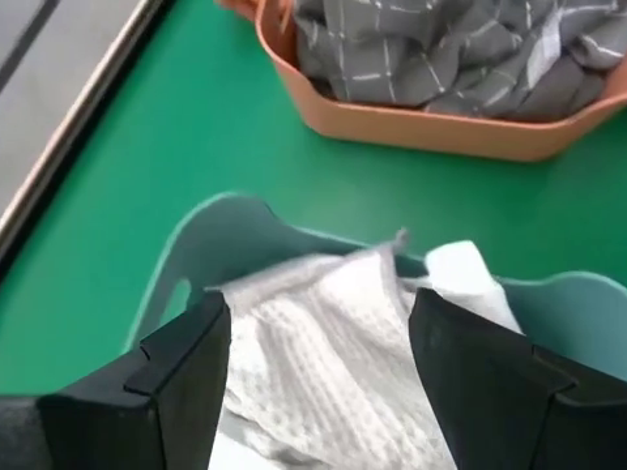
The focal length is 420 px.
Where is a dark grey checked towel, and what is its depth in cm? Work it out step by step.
Pixel: (506, 59)
Edges: (299, 60), (619, 60)
Size in pixels = 619 - 299 = 320 px
Actual size ≈ 23.5 cm
Depth = focal length * actual size / size in pixels = 420 * 23.5 / 320 = 30.8 cm
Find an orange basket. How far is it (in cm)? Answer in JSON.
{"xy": [389, 125], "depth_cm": 34.0}
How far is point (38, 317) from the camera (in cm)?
40.7
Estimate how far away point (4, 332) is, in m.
0.409
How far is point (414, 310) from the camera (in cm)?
10.0
